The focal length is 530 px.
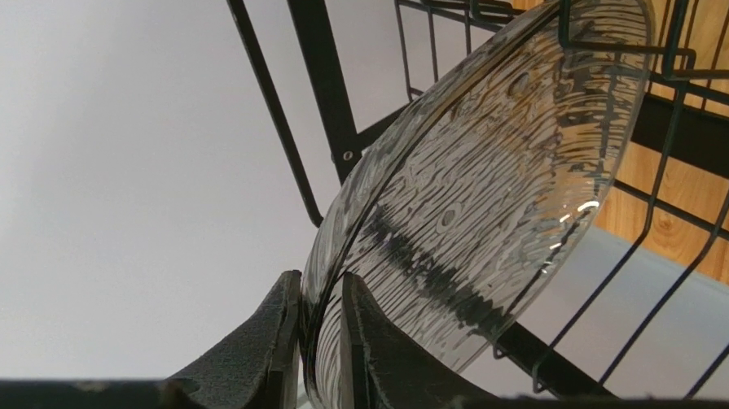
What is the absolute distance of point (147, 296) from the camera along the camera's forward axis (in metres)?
0.362

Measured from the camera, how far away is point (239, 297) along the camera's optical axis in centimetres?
41.2

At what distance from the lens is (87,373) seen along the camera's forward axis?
0.357m

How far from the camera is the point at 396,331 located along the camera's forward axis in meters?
0.099

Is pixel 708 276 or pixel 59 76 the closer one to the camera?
pixel 59 76

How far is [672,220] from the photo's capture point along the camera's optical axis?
45.3 cm

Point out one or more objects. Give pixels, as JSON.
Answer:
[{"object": "black wire dish rack", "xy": [327, 71]}, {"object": "clear rippled glass dish", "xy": [494, 169]}]

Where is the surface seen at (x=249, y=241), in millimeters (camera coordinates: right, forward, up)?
(-88, 397, -29)

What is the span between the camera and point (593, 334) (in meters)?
0.498

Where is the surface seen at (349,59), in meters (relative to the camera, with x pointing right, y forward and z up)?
(-0.011, 0.380, 0.103)

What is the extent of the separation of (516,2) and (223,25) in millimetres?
255

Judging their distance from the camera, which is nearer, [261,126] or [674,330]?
[261,126]

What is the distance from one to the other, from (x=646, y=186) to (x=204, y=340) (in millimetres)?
381

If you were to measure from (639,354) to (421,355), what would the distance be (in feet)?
1.518

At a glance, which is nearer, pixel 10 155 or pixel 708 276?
pixel 10 155

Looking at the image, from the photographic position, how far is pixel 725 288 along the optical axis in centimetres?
45.7

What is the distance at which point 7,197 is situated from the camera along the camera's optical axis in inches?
11.24

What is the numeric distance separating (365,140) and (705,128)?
8.65 inches
